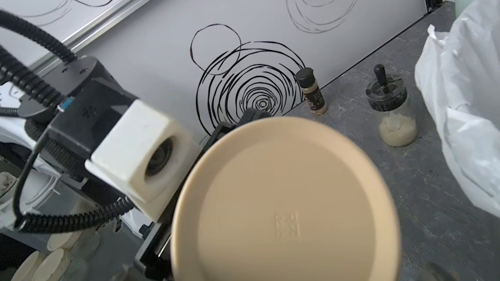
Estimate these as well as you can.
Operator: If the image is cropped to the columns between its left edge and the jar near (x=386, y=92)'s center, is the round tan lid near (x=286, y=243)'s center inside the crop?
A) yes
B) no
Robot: A
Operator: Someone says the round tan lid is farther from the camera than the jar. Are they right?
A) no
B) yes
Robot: A
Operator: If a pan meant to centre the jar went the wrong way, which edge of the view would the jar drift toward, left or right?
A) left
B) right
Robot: B
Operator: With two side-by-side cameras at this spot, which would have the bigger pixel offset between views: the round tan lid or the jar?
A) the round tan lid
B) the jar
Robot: A
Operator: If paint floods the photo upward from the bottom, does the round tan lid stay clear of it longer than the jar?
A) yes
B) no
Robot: B
